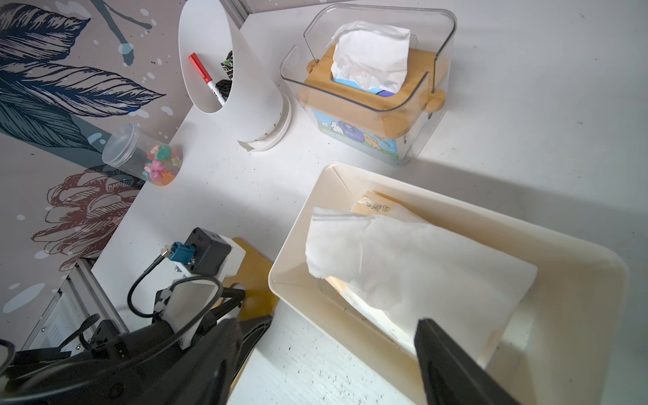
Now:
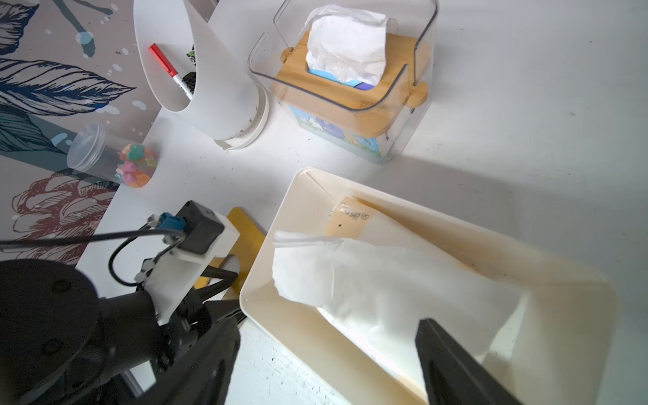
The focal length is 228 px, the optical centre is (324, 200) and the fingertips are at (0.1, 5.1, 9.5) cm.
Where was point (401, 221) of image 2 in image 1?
[420, 214]
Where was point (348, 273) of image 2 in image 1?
[375, 251]
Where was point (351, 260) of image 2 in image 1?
[379, 239]
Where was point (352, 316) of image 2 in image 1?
[378, 292]
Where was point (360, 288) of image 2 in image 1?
[385, 265]
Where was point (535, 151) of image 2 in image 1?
[543, 156]
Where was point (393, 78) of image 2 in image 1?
[413, 86]
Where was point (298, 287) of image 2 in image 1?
[329, 262]
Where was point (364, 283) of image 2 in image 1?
[390, 261]
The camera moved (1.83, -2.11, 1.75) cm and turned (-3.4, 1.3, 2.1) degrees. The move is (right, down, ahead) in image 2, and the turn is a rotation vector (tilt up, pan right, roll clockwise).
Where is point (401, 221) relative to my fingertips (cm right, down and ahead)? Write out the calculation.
Same point in image 1: (420, 214)
Lens distortion: small
With the camera's turn undone = (420, 214) rotated by (3.4, -1.3, -2.1) degrees = (414, 197)
Shift in y = 197 − 221 = -24 px
Pixels from centre = 197 − 200 = -3 px
Depth = (focal length × move down − pixels from centre × move ahead) ÷ shift = (228 × (-2.11) − (-3) × 1.75) ÷ (-24) = (-481.08 − (-5.25)) ÷ (-24) = -475.83 ÷ (-24) = 19.8 cm
Right of the camera = (x − centre x) × depth ÷ focal length = (401 − 324) × 19.8 ÷ 228 = 6.7 cm
Down from the camera = (y − centre y) × depth ÷ focal length = (221 − 200) × 19.8 ÷ 228 = 1.8 cm
From the fingertips = (right, down, depth) − fingertips = (6.7, 1.8, 19.8) − (0.1, 5.1, 9.5) = (6.6, -3.3, 10.3) cm
Would the fingertips close on that exact spot? no
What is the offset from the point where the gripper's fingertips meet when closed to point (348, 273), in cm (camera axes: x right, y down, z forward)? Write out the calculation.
Same point in image 1: (375, 251)
Lens distortion: small
With the camera's turn undone = (375, 251) rotated by (3.4, -1.3, -2.1) degrees = (371, 235)
Shift in y = 235 − 273 = -38 px
Pixels from centre = 235 − 200 = 35 px
Depth = (focal length × move down − pixels from centre × move ahead) ÷ shift = (228 × (-2.11) − 35 × 1.75) ÷ (-38) = (-481.08 − 61.25) ÷ (-38) = -542.33 ÷ (-38) = 14.3 cm
Right of the camera ≈ 1.5 cm
Down from the camera ≈ 4.3 cm
From the fingertips = (right, down, depth) − fingertips = (1.5, 4.3, 14.3) − (0.1, 5.1, 9.5) = (1.4, -0.8, 4.8) cm
Would the fingertips close on that exact spot? no
